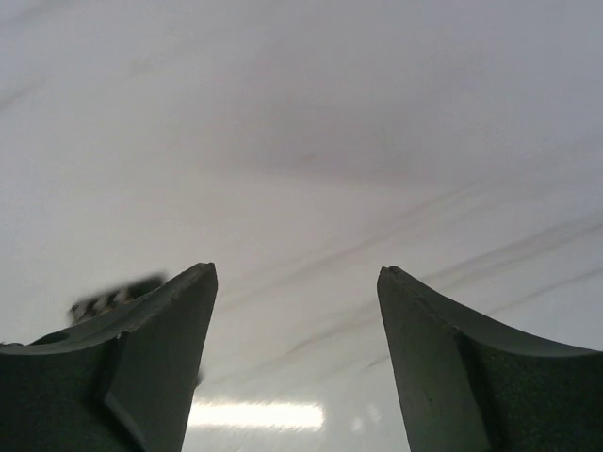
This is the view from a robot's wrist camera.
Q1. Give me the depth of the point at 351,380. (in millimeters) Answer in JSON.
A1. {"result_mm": 275}

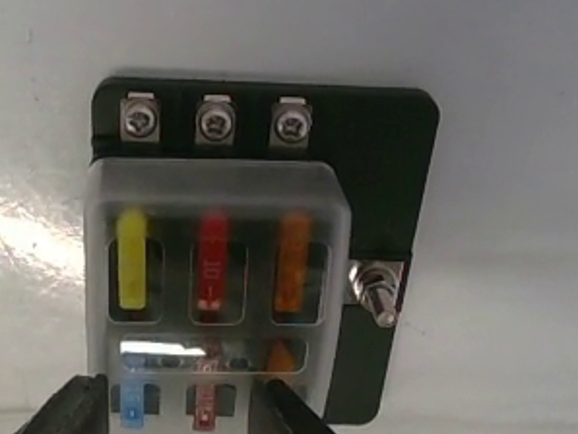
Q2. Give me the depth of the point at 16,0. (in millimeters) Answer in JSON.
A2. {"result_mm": 147}

